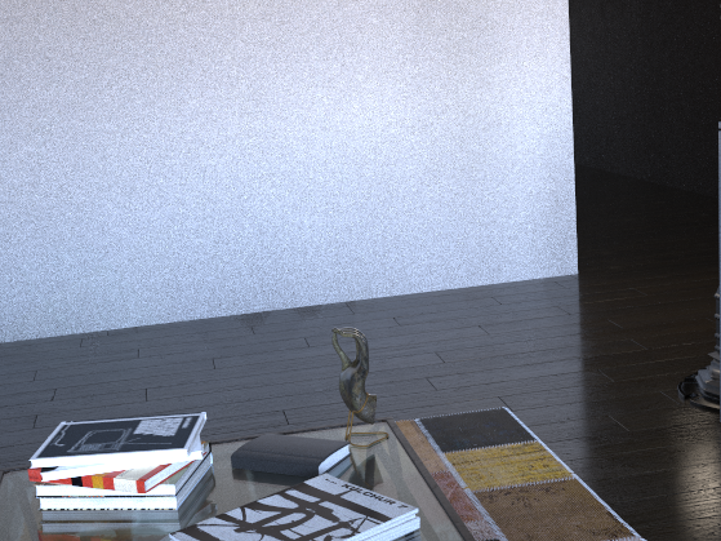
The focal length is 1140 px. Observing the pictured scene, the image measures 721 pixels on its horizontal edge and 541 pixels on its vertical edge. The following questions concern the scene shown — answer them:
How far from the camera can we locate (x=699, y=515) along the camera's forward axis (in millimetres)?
2638

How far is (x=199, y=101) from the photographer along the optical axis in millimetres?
4870

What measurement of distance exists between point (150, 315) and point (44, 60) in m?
1.16

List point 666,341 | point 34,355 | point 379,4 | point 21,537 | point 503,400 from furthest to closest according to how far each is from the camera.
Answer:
point 379,4 > point 34,355 > point 666,341 > point 503,400 > point 21,537

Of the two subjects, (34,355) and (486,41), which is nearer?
(34,355)

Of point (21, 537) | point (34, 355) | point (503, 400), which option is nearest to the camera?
point (21, 537)

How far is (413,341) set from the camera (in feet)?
14.3

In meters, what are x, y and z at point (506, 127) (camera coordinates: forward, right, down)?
(5.13, 0.64, -0.63)

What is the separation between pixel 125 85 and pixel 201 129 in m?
0.36

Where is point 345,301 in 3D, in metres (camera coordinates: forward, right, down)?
(5.14, -0.07, 0.14)

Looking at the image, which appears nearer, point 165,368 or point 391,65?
point 165,368

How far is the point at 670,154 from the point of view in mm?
7717

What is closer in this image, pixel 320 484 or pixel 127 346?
pixel 320 484

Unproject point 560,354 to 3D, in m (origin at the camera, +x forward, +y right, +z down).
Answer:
(4.03, 0.70, 0.30)

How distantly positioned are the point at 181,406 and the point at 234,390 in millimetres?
211

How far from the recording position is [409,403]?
3.62 metres

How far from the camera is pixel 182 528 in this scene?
1.69m

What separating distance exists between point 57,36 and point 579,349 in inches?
96.9

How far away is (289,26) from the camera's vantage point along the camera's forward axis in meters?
4.88

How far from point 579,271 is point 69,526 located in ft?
12.6

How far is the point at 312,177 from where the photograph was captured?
16.5 feet

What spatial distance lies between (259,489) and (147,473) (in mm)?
194

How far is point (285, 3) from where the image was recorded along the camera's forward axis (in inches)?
191
